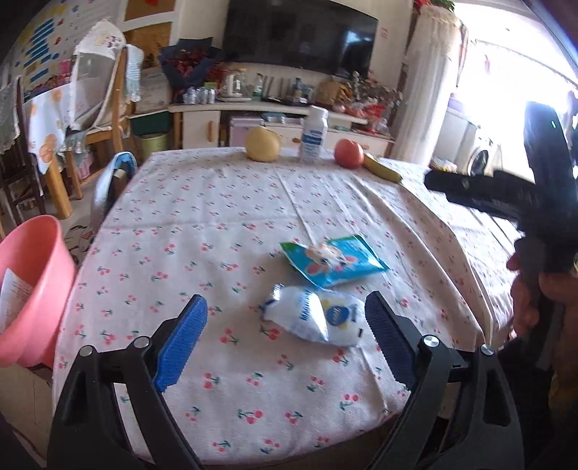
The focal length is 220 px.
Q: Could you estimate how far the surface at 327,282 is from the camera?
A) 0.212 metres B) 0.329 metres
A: A
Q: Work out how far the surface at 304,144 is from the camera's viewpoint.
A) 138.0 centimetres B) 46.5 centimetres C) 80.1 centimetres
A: B
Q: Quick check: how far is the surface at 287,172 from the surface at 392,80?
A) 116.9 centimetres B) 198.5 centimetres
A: B
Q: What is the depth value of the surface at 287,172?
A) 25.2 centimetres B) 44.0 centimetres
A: B
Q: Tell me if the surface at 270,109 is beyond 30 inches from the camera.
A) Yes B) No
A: A
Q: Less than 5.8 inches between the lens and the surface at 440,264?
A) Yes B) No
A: B
